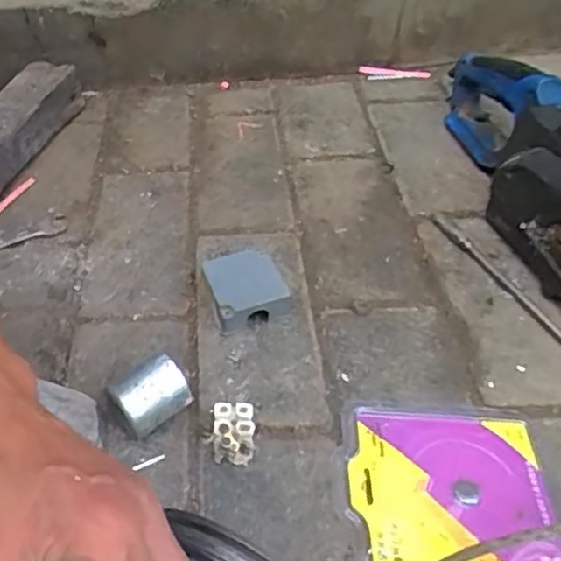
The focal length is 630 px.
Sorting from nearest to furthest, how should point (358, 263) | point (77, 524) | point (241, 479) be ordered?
1. point (77, 524)
2. point (241, 479)
3. point (358, 263)

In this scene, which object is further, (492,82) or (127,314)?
(492,82)

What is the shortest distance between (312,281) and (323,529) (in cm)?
25.2

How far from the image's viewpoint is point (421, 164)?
0.83 metres

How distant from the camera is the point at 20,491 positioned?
250 mm

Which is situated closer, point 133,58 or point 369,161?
point 369,161

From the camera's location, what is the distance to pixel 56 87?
841mm

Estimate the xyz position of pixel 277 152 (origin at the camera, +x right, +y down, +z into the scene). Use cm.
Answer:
(-0.7, -17.7, 85.4)

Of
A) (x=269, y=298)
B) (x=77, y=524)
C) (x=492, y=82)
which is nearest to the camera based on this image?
(x=77, y=524)

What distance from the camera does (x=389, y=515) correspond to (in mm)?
535

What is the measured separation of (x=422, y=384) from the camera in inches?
24.47

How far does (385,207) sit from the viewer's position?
78.5 centimetres

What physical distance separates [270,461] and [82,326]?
23.0cm

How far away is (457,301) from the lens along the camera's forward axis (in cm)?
68.3

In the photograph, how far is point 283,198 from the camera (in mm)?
779

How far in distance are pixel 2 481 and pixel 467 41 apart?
887mm

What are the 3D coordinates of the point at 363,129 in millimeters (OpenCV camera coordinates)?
(111, -215, 887)

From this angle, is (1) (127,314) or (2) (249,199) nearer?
(1) (127,314)

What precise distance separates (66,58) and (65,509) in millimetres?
825

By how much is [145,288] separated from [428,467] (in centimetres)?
31.5

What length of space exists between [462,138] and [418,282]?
0.873 feet

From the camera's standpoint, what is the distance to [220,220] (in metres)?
0.76

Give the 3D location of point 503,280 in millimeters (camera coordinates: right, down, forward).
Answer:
(224, -6, 701)
